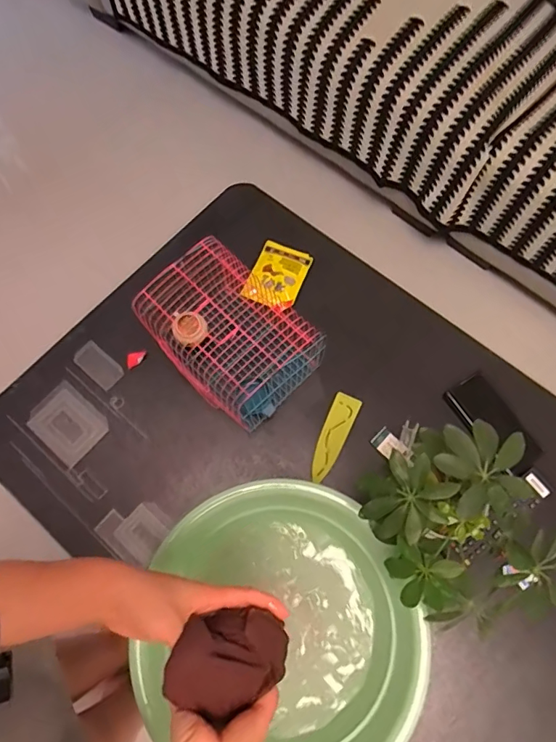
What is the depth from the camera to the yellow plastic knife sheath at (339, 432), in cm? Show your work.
Edge pixels: (351, 396), (313, 482)
Real span across the line of sight ≈ 15.2 cm
Apparent span = √((351 − 313)² + (482 − 396)²) = 94 px
Focal length ≈ 480 px
Depth = focal length × real span ÷ apparent span = 480 × 15.2 ÷ 94 = 77.6 cm
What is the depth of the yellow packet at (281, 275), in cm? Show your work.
Edge pixels: (290, 247), (263, 305)
Real span across the line of sight ≈ 11.5 cm
Apparent span = √((290 − 263)² + (305 − 247)²) = 64 px
Depth = focal length × real span ÷ apparent span = 480 × 11.5 ÷ 64 = 86.2 cm
